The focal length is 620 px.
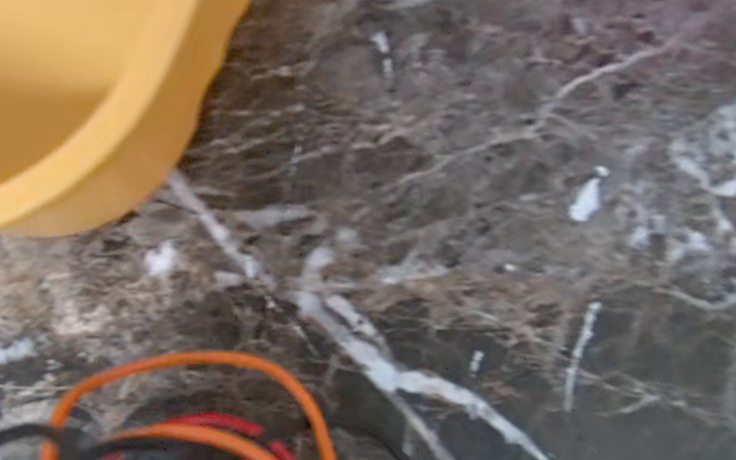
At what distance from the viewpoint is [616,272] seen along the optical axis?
16.8 centimetres

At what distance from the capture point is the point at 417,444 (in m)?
0.156

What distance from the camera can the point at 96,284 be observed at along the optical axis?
15.4 centimetres

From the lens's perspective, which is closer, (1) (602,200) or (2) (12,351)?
(2) (12,351)

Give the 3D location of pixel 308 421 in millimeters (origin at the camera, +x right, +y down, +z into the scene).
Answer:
(-16, 47, 154)

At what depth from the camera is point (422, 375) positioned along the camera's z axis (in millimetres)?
159

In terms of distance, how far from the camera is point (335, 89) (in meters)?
0.168

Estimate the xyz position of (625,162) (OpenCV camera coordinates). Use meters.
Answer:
(0.066, -0.015, 0.173)

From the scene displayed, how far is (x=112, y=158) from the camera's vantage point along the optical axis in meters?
0.097

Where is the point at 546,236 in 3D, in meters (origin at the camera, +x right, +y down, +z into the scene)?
(0.045, 0.003, 0.168)

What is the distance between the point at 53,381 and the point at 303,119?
9.2 centimetres

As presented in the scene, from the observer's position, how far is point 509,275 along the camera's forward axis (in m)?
0.165

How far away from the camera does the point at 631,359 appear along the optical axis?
6.49 inches

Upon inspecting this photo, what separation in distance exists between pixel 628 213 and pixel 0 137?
0.538 feet

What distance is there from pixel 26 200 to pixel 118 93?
0.021 m

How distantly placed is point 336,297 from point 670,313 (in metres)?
0.086

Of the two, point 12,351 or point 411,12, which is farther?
point 411,12

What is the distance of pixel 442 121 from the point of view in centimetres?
17.0

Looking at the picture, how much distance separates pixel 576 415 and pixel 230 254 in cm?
9.8

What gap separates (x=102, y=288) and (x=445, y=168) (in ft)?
0.311
